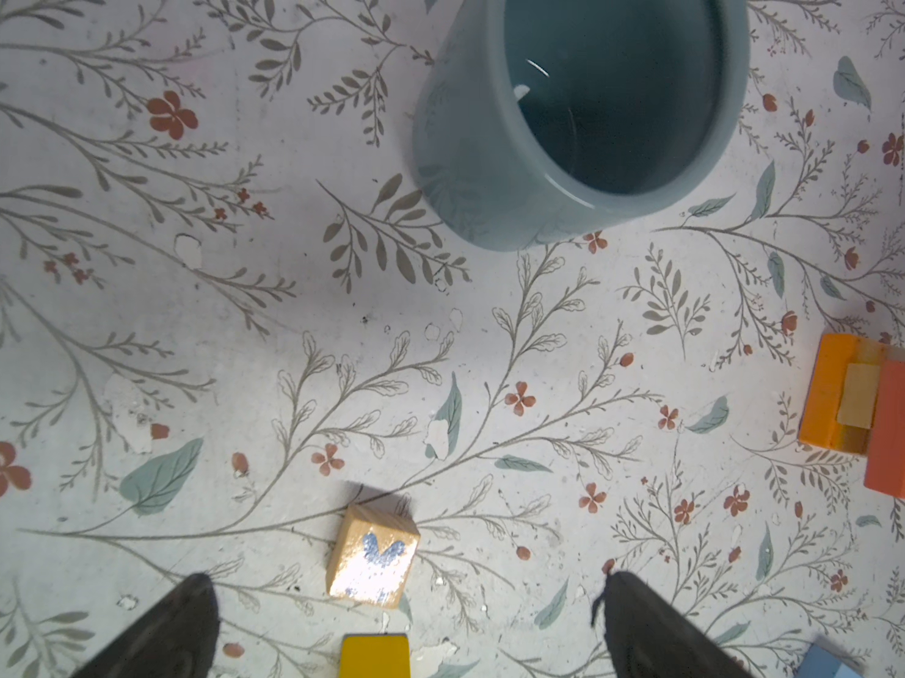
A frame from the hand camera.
Leave the rightmost of the two items and take the other. Which one gets taken, the teal cup or the red block @ (904, 392)?
the teal cup
Which should a helper touch first if told to work through the objects from left to right in this photo, the teal cup or the red block @ (904, 392)?
the teal cup
